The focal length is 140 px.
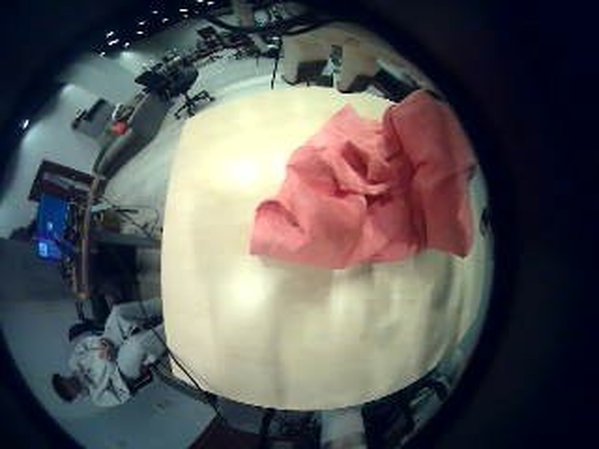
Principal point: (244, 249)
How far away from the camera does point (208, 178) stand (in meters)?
0.26

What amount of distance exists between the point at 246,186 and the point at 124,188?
2.92 metres

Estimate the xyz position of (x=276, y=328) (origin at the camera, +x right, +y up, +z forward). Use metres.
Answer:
(0.049, -0.124, 0.197)

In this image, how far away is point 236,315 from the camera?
0.22 m

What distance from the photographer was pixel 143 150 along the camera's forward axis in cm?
186.2

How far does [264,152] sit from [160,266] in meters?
1.45

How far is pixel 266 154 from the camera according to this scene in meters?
0.23

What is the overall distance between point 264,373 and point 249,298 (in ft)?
0.48

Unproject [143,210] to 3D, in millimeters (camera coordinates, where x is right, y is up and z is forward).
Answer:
(-1308, 497, 1521)

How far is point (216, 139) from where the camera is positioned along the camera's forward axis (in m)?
0.27

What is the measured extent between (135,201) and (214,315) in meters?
2.26

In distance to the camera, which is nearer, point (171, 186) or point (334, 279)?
point (334, 279)

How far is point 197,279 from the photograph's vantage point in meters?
0.25

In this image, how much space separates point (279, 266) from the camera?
204 mm

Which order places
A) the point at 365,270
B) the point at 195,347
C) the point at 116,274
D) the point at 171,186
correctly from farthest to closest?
the point at 116,274 → the point at 171,186 → the point at 195,347 → the point at 365,270

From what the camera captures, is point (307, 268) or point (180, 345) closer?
point (307, 268)

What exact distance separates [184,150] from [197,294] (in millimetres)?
360

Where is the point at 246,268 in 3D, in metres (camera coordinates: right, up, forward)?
(0.002, -0.031, 0.221)

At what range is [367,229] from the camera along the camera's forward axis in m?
0.14

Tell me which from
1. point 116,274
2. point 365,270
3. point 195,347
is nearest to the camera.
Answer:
point 365,270

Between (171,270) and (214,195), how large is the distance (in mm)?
180

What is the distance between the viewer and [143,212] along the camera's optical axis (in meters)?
1.52

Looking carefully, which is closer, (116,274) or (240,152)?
(240,152)
